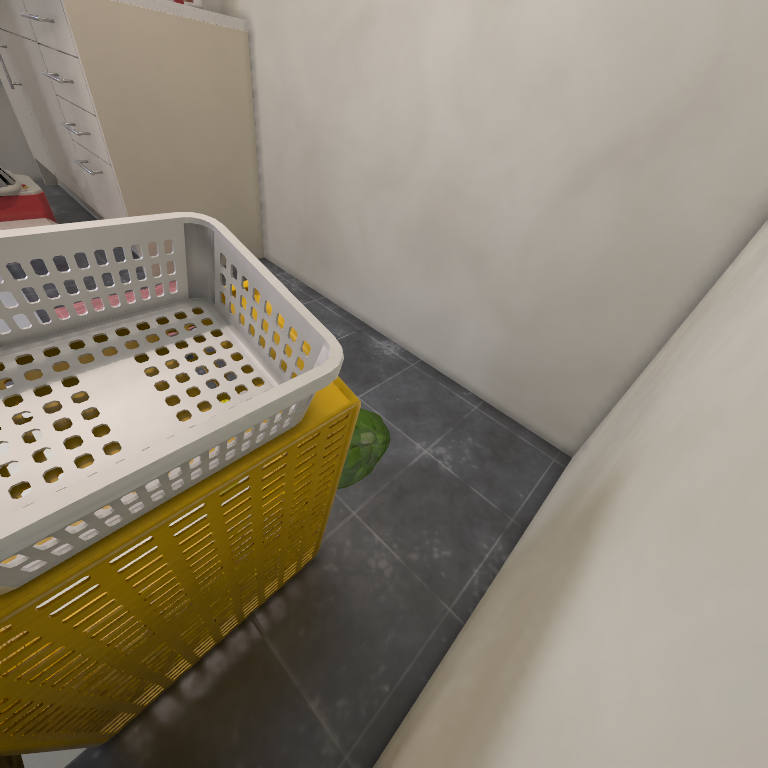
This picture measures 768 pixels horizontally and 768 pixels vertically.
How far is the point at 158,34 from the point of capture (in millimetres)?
1176

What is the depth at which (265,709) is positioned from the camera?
0.603 metres

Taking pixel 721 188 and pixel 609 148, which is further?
pixel 609 148

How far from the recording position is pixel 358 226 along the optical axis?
137.0 cm

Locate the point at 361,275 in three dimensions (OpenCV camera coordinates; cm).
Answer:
(-9.4, -45.1, 146.9)

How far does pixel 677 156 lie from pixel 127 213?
1735 millimetres

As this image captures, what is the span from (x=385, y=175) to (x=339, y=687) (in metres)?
1.375

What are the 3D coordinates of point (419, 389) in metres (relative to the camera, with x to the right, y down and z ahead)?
(0.130, 0.020, 1.292)

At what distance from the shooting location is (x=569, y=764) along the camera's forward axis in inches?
5.04

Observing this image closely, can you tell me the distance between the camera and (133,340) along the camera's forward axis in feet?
1.202

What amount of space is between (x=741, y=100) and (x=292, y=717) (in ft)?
4.389

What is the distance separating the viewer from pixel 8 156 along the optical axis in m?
2.114

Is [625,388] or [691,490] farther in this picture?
[625,388]

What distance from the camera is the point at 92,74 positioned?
1118 millimetres

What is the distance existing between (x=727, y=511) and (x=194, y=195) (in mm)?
1873

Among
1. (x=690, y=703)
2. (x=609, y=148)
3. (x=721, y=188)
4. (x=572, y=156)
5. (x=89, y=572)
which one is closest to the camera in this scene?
(x=690, y=703)

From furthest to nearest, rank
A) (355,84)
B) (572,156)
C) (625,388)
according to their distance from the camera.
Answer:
(355,84) > (625,388) > (572,156)

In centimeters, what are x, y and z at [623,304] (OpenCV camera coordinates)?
(59.8, -19.8, 88.2)

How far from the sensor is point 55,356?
329 mm

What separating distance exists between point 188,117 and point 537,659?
184.9 centimetres

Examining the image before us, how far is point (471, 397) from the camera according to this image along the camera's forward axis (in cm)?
130.3

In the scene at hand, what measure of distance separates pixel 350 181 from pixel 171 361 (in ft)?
3.888

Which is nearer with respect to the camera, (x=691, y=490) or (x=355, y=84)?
(x=691, y=490)
